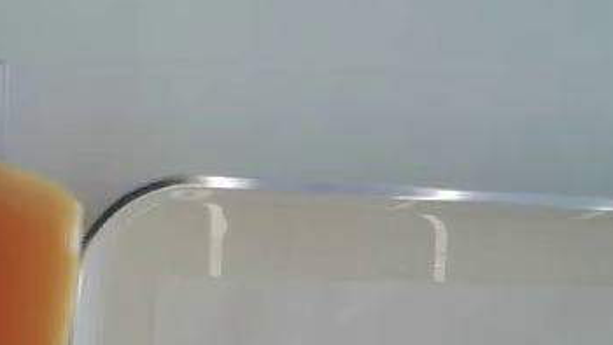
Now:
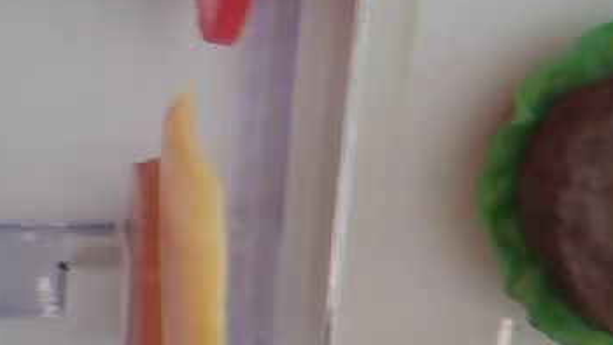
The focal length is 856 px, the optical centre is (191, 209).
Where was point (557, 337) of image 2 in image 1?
out of view
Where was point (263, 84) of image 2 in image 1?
out of view
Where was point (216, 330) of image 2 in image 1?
moved
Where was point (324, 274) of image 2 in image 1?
out of view
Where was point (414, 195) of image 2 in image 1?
out of view
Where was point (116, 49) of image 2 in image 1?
out of view
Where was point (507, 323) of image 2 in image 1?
out of view
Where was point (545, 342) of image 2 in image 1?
out of view
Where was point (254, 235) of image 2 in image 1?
out of view
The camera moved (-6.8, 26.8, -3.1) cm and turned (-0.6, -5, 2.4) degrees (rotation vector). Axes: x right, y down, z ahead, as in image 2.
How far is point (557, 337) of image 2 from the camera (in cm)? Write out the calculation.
In image 1: out of view, so can't triangulate
Depth by eye ≈ 30.5 cm
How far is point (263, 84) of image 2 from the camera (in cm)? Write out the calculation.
In image 1: out of view, so can't triangulate
Depth by eye ≈ 30.0 cm
